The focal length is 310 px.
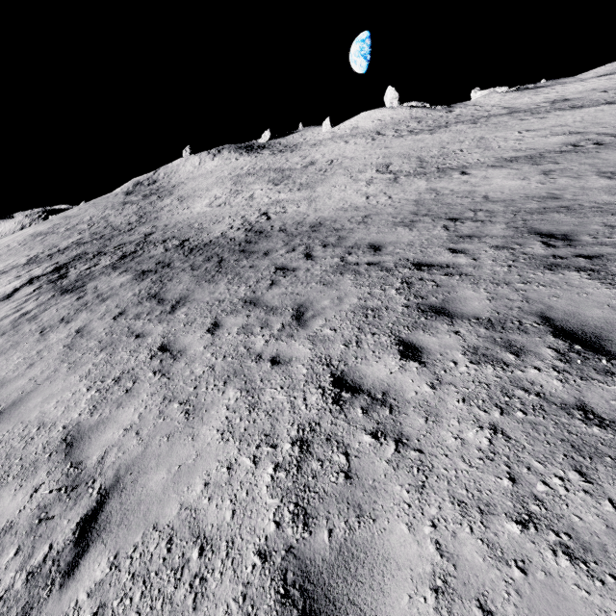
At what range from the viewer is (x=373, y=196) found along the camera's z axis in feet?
55.6

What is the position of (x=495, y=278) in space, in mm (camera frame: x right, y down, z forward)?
(3386, -531, 5570)

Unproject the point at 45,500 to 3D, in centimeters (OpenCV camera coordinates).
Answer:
(-309, 226, 363)

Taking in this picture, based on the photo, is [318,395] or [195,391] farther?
[195,391]

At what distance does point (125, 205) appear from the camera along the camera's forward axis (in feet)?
144

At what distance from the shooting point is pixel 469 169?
1662cm

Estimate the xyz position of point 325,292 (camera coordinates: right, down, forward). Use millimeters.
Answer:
(395, -352, 6828)

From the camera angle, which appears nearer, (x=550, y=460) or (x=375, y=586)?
(x=375, y=586)

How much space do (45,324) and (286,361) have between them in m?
9.39

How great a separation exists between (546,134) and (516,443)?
23631 mm

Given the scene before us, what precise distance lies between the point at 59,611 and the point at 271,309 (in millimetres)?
5013

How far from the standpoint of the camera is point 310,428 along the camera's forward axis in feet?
11.5

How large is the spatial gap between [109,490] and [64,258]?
2440 centimetres

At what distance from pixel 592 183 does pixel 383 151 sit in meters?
22.1

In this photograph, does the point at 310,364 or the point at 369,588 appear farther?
the point at 310,364

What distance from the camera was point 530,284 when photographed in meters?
5.10

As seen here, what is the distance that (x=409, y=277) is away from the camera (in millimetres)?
6484

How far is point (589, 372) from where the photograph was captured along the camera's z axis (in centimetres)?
325

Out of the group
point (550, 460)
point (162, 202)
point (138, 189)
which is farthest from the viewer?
point (138, 189)

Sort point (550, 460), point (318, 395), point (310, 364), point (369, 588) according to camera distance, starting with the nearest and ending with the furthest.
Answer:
point (369, 588) → point (550, 460) → point (318, 395) → point (310, 364)

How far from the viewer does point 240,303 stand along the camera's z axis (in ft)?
24.3

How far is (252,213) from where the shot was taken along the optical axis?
22.3 metres

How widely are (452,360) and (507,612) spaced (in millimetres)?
2447
